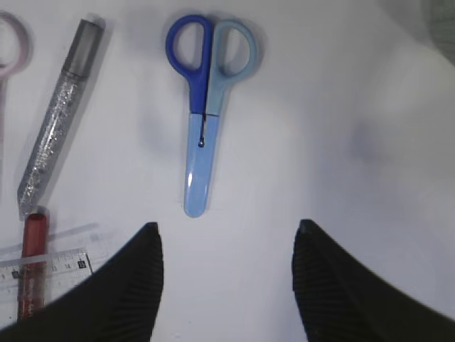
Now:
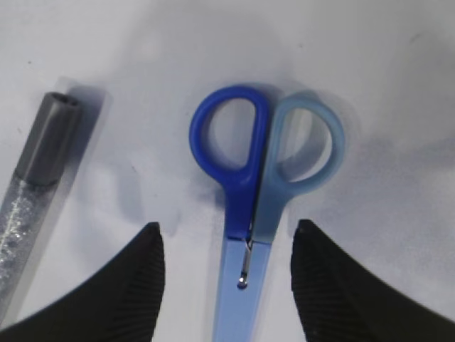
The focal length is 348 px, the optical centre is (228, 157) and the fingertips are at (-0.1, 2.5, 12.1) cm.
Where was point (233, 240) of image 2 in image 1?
[194, 113]
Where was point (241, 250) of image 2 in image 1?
[199, 120]
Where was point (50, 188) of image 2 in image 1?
[83, 79]
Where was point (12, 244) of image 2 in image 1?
[61, 114]
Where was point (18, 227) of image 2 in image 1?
[64, 102]
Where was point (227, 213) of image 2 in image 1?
[190, 98]
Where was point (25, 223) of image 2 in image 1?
[69, 100]
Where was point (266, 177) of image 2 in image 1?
[212, 73]
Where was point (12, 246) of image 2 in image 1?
[61, 115]
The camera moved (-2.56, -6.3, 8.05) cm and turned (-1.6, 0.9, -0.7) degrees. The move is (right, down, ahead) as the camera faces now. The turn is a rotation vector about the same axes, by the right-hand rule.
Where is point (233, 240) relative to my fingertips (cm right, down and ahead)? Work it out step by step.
In image 1: (194, 113)
Lens distortion: small
Without the rotation = (194, 113) rotated by (1.6, -0.9, 0.7) degrees = (189, 103)
Parallax in y = 103 - 240 = -137 px
Pixels from centre = 103 - 157 = -54 px
Depth = (focal length × move down - pixels from centre × move ahead) / parallax = (348 × (-6.3) - (-54) × 8.05) / (-137) = (-2192.4 - (-434.7)) / (-137) = -1757.7 / (-137) = 12.8 cm
Right of the camera = (x - centre x) × depth / focal length = (233 - 228) × 12.8 / 348 = 0.2 cm
Down from the camera = (y - centre y) × depth / focal length = (240 - 157) × 12.8 / 348 = 3.1 cm
Offset = (right, down, depth) - fingertips = (0.2, 3.1, 12.8) - (-0.1, 2.5, 12.1) = (0.3, 0.6, 0.7) cm
Between the fingers? yes
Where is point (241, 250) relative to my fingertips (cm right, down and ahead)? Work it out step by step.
In image 1: (199, 120)
Lens distortion: small
Without the rotation = (199, 120) rotated by (1.6, -0.9, 0.7) degrees = (194, 110)
Parallax in y = 110 - 250 = -140 px
Pixels from centre = 110 - 157 = -47 px
Depth = (focal length × move down - pixels from centre × move ahead) / parallax = (348 × (-6.3) - (-47) × 8.05) / (-140) = (-2192.4 - (-378.35)) / (-140) = -1814.05 / (-140) = 13.0 cm
Right of the camera = (x - centre x) × depth / focal length = (241 - 228) × 13.0 / 348 = 0.5 cm
Down from the camera = (y - centre y) × depth / focal length = (250 - 157) × 13.0 / 348 = 3.5 cm
Offset = (right, down, depth) - fingertips = (0.5, 3.5, 13.0) - (-0.1, 2.5, 12.1) = (0.6, 1.0, 0.9) cm
Between the fingers? maybe
